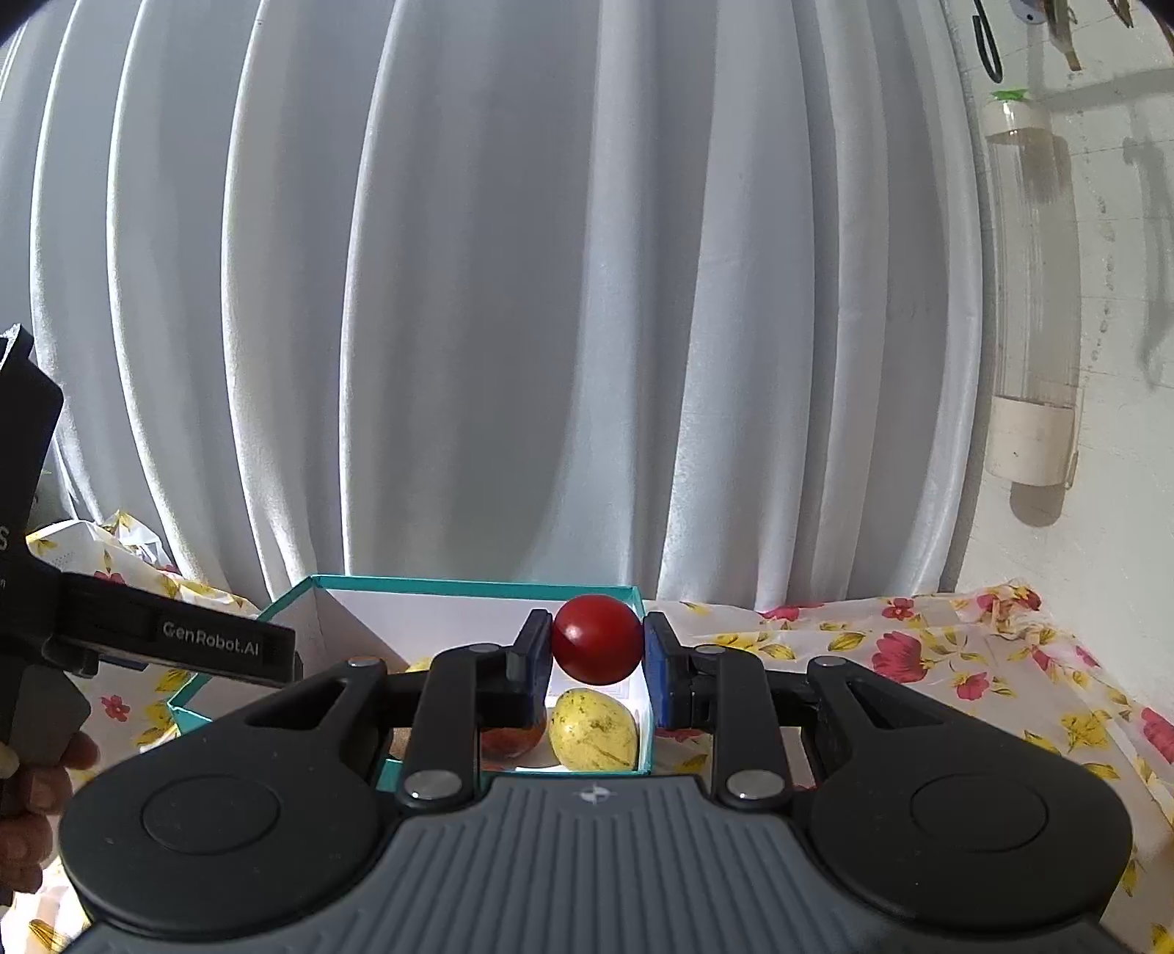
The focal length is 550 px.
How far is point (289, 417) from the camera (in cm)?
48.5
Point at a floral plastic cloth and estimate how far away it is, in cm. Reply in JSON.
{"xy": [988, 654], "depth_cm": 44.7}
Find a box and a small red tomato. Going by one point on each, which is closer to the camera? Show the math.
Box: at (401, 621), depth ≈ 44.1 cm
Small red tomato: at (596, 641), depth ≈ 13.0 cm
Compare the depths: 13.0 < 44.1
Closer to the camera: small red tomato
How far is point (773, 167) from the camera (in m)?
0.456
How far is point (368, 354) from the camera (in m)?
0.465
